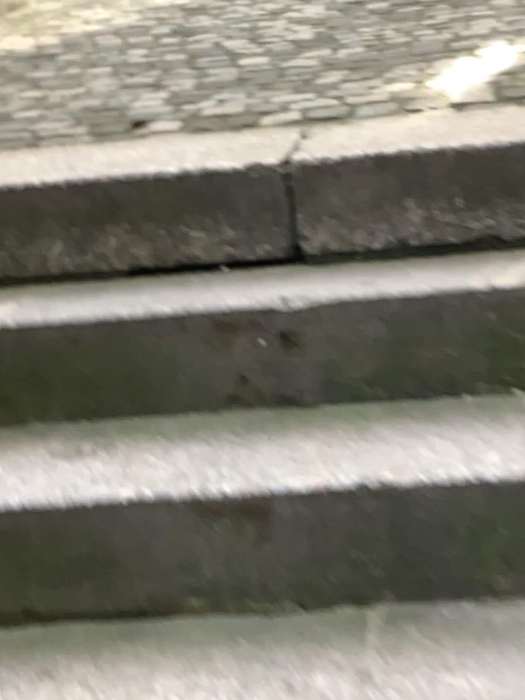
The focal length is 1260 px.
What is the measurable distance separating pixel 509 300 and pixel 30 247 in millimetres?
805

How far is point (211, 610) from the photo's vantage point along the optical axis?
159 cm

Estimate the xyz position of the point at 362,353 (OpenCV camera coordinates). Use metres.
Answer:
(0.14, 0.00, 1.76)

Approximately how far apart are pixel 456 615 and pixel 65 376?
68 cm

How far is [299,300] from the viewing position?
1.78 metres

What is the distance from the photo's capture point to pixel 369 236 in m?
1.96

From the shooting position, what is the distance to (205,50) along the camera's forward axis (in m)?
3.45

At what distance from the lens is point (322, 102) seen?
2.63 metres

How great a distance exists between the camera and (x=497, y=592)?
1.50 m

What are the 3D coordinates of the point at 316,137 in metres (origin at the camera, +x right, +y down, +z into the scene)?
(0.10, -0.38, 2.26)

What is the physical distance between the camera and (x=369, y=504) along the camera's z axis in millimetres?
1511

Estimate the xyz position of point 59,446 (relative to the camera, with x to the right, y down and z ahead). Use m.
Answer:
(-0.29, 0.14, 1.80)

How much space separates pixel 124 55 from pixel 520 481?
2.35 metres

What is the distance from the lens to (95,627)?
161 cm

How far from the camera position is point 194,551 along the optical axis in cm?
155
